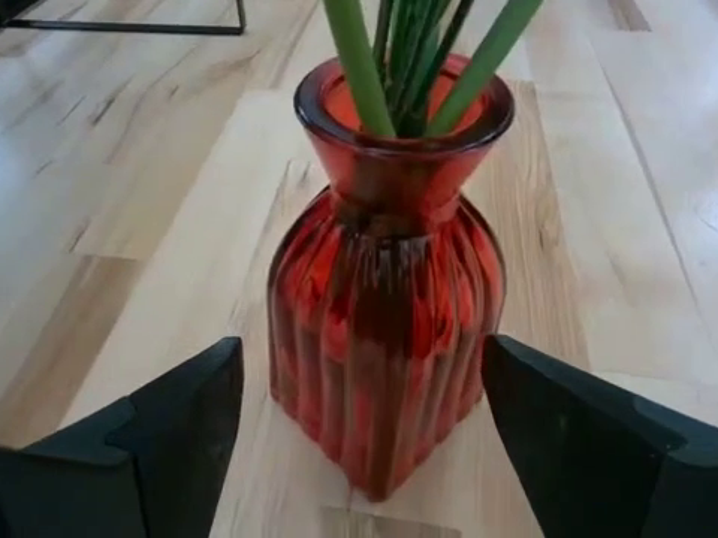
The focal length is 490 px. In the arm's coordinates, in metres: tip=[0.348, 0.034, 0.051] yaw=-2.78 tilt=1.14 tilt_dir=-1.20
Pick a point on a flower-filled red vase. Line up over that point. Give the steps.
Flower-filled red vase: at (383, 320)
Going straight down, the gripper lands at: (366, 384)
Offset right in the image ≈ 0.004 m
Offset up in the image ≈ 0.007 m
Image right, in the arm's axes = (cos(yaw), sin(yaw)) = (cos(-2.78), sin(-2.78)) = (-0.935, -0.354)
Image up, in the arm's axes = (-sin(yaw), cos(yaw)) = (0.354, -0.935)
Move = offset right × image right + offset up × image up = 0.004 × (-0.935, -0.354) + 0.007 × (0.354, -0.935) = (-0.001, -0.008) m
Target = tip + move = (0.348, 0.034) + (-0.001, -0.008) = (0.347, 0.026) m
Distance to move = √((-0.001)² + (-0.008)²) = 0.008 m
Lined up already (within 0.02 m)? 0.008 < 0.02, so yes
